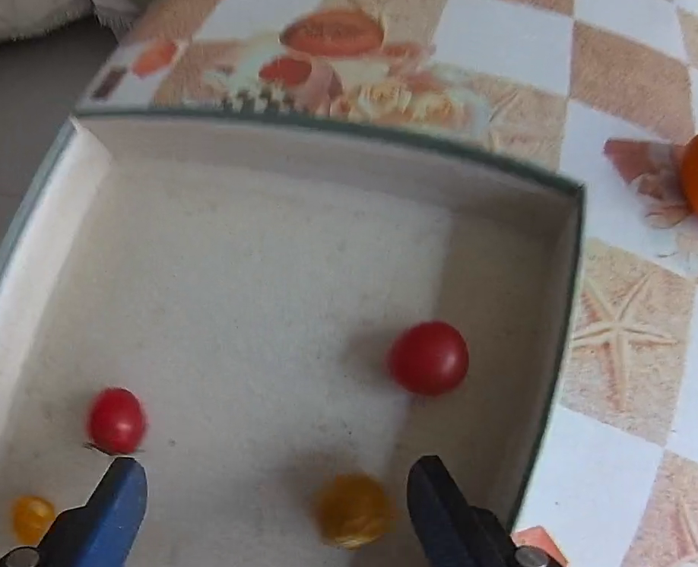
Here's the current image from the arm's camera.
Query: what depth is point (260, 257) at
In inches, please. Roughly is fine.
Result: I'd estimate 7 in.
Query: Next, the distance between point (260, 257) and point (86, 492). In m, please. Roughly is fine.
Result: Looks like 0.12 m.
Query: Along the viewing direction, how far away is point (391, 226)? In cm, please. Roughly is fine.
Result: 17 cm from the camera.
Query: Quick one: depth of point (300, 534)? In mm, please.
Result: About 134 mm.
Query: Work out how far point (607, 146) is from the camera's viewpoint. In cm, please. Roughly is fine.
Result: That's 17 cm.
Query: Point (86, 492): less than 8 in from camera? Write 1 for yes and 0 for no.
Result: 1
